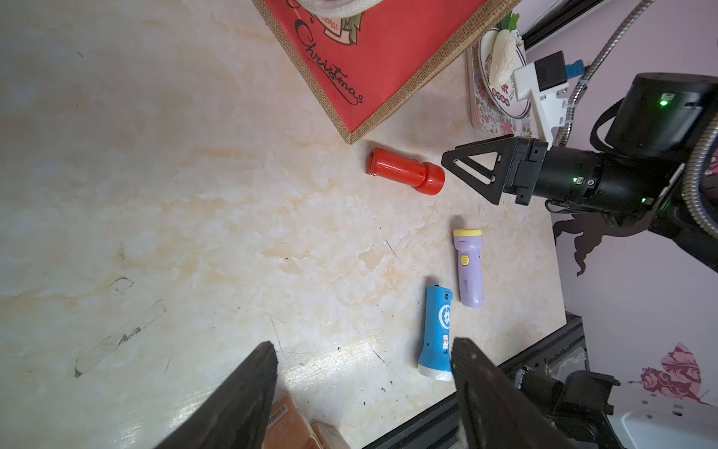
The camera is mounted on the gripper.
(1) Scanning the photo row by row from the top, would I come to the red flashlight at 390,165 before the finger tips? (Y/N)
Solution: Y.
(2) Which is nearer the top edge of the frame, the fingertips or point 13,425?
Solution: The fingertips are closer to the top edge than point 13,425.
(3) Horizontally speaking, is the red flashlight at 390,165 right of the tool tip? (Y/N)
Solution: Y
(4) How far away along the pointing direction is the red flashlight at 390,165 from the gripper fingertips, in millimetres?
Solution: 278 mm or so.
